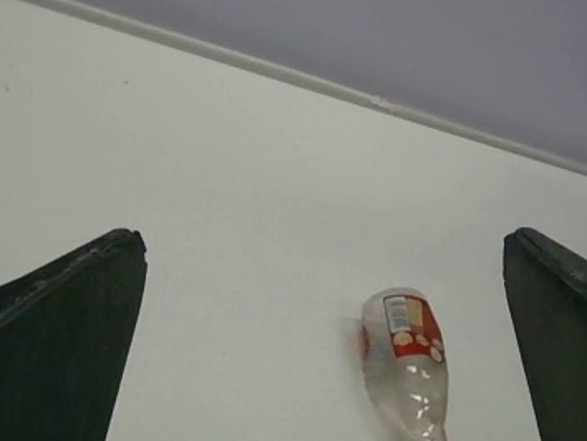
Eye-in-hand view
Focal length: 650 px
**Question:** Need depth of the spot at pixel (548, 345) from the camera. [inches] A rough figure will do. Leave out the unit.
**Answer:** 5

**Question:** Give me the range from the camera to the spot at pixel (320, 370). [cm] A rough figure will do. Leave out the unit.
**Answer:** 53

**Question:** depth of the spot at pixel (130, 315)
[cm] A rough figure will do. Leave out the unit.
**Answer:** 15

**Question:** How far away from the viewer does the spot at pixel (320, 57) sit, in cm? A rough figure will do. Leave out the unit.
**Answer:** 80

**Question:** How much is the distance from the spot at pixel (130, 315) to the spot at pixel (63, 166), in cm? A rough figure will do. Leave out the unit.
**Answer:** 44

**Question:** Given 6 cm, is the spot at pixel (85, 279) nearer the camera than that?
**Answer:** Nope.

